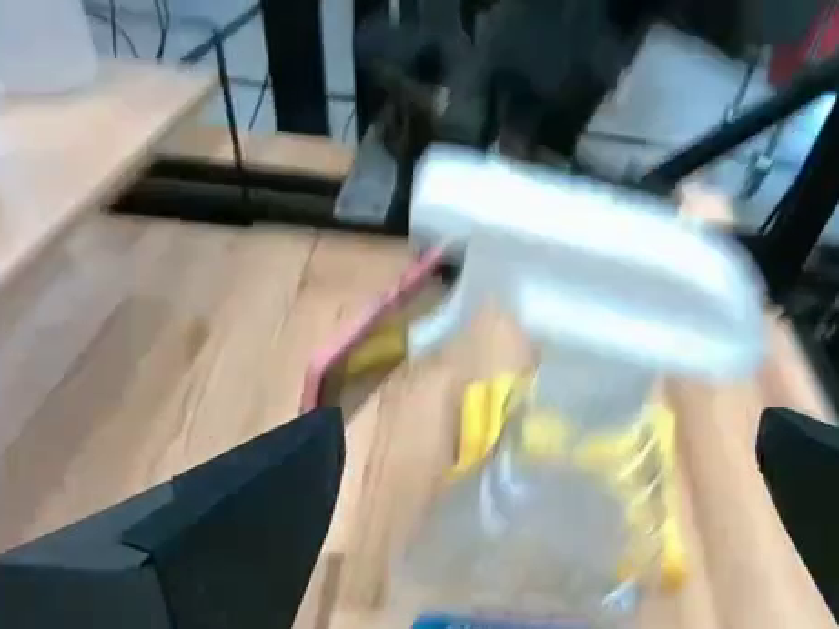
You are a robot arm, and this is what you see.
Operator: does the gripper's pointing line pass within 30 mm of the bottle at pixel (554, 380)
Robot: yes
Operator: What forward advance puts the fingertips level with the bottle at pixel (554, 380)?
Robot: Approx. 2 in.
